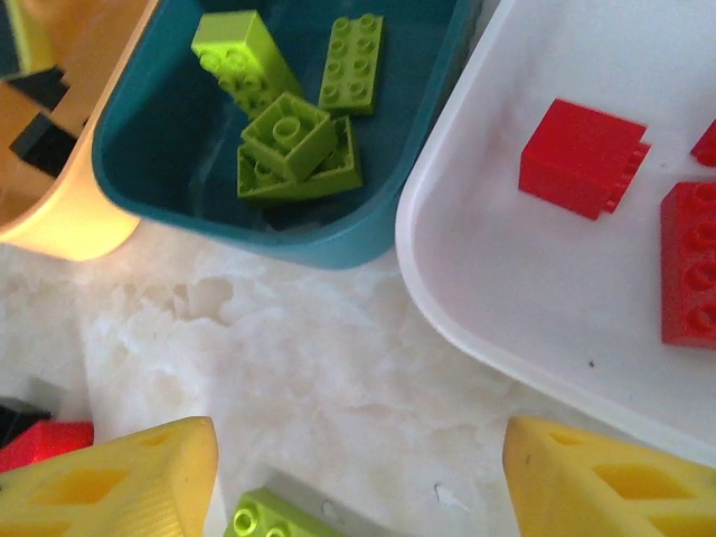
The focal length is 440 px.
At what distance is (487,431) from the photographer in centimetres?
18.7

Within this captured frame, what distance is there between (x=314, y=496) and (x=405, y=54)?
0.797 feet

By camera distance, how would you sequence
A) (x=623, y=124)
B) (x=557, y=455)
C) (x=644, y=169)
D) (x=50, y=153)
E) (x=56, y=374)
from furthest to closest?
(x=50, y=153), (x=56, y=374), (x=644, y=169), (x=623, y=124), (x=557, y=455)

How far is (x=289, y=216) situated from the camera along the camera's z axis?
9.60 inches

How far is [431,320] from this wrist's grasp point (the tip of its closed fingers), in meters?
0.059

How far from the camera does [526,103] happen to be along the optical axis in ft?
0.739

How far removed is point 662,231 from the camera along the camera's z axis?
0.614 ft

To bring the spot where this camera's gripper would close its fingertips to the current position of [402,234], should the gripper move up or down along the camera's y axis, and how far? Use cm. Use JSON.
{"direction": "up", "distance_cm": 4.9}

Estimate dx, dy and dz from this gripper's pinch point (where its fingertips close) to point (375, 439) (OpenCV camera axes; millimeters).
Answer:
(7, 40, 105)

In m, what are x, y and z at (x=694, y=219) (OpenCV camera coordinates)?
(0.132, -0.021, 0.171)

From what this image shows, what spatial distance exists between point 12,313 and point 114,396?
0.107 metres

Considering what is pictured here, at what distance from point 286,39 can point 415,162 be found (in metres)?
0.183

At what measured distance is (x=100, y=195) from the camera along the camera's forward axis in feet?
0.766

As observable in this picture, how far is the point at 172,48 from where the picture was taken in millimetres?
242

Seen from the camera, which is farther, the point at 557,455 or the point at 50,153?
the point at 50,153

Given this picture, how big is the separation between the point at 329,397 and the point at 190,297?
101 mm

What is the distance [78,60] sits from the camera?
0.341 meters

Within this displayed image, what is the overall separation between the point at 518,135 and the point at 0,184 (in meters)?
0.353

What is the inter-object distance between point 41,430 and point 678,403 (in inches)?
11.16

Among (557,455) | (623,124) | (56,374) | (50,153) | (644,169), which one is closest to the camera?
(557,455)

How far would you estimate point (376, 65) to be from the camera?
0.826ft

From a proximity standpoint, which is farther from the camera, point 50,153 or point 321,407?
point 50,153

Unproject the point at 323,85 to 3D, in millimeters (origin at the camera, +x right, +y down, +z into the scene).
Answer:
(-20, -107, 250)

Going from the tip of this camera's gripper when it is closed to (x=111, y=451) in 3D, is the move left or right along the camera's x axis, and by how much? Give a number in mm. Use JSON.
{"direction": "left", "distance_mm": 42}

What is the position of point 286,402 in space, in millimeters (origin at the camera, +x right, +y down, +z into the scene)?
(-35, 63, 215)

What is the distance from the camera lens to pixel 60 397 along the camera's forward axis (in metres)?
0.252

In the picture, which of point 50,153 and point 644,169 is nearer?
point 644,169
